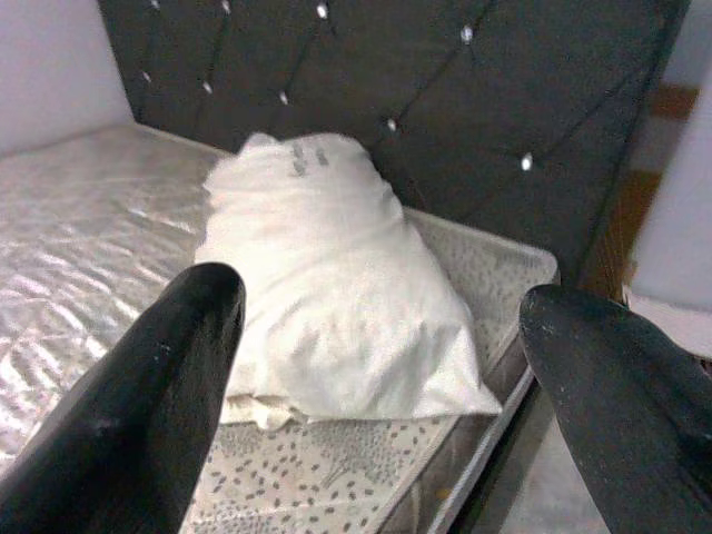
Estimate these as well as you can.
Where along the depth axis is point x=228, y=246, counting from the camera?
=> 58.1 cm
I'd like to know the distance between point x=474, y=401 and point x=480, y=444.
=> 9.4 cm
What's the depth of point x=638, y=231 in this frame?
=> 103.3 cm
